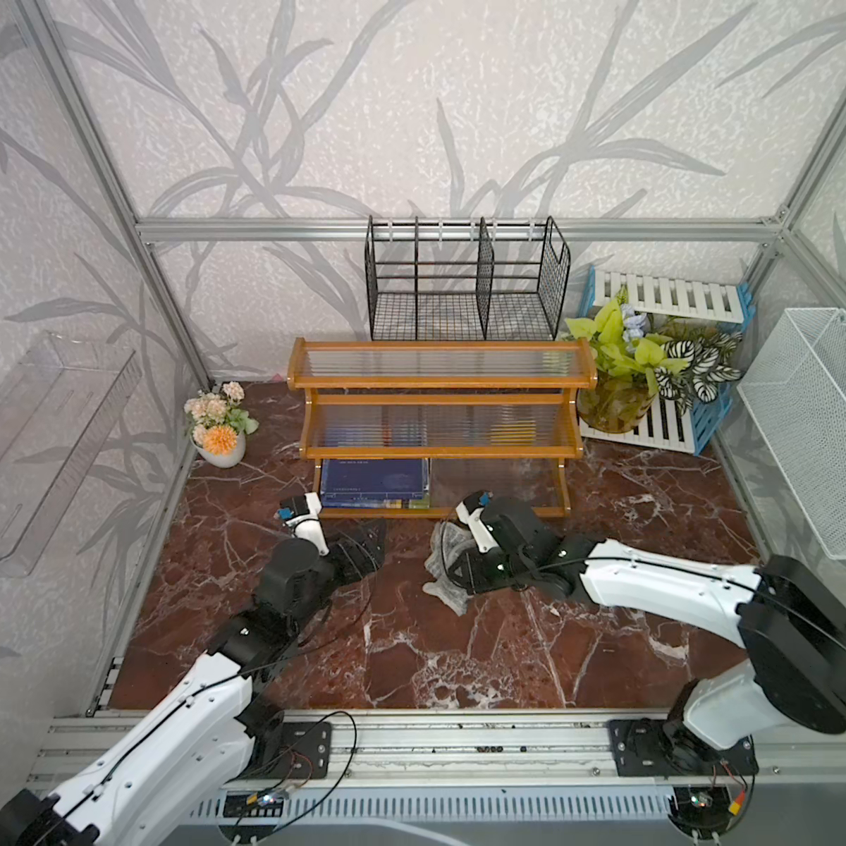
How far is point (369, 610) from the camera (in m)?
0.89
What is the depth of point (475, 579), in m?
0.74
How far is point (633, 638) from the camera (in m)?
0.86
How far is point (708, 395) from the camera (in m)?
0.88
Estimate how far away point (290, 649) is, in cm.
59.9
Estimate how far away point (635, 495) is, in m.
1.04
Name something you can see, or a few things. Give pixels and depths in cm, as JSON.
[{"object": "spotted leaf plant", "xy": [709, 367], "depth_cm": 90.0}, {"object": "green potted plant", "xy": [627, 364], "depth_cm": 92.5}]
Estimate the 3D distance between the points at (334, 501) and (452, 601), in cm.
30.7
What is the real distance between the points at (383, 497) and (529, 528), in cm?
38.8
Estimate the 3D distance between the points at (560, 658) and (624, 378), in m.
0.53
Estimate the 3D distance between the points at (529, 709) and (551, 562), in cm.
30.9
